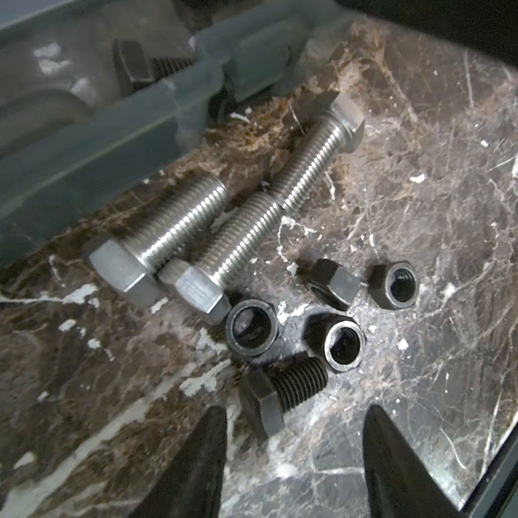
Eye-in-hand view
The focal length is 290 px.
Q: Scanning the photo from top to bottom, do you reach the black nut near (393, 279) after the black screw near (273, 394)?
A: no
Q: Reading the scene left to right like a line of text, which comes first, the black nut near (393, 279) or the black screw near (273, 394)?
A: the black screw
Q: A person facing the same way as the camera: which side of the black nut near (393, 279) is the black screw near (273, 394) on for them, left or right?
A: left
